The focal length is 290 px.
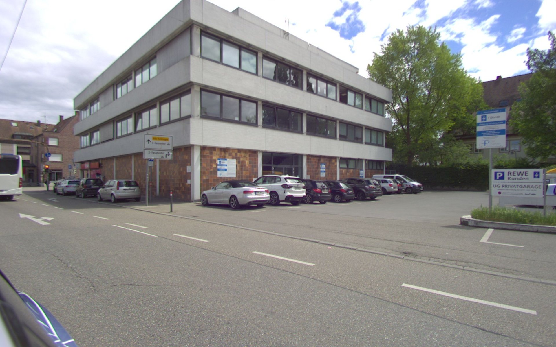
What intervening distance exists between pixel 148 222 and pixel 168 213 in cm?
290

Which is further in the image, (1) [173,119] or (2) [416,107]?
(2) [416,107]

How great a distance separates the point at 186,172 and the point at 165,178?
10.9ft

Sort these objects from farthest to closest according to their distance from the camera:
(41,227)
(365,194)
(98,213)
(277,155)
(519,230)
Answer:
(277,155) → (365,194) → (98,213) → (41,227) → (519,230)

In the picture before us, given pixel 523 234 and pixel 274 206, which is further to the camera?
pixel 274 206

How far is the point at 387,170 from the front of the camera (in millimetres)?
39926

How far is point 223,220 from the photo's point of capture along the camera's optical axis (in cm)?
1052

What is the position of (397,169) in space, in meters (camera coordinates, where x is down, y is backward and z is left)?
(-0.36, -38.92, -16.66)

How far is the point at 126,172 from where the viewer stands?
26.3 m

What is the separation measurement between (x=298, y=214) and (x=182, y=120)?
10.9 meters

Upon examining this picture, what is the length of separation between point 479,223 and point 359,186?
13.0 meters

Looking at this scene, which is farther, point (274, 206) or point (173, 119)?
point (173, 119)

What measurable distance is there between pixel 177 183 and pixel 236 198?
7.20 meters

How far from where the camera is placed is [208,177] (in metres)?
18.4

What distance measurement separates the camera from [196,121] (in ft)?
56.5

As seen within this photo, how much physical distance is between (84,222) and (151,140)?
6448 mm

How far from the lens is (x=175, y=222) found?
34.1ft

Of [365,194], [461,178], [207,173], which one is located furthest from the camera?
[461,178]

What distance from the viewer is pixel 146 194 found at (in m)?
23.0

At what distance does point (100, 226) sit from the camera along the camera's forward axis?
929 centimetres

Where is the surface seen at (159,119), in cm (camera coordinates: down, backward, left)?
(-384, -2158, 852)

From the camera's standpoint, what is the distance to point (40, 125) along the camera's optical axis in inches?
2954

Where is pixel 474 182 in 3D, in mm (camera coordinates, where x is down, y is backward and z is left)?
(1076, -33320, -23108)
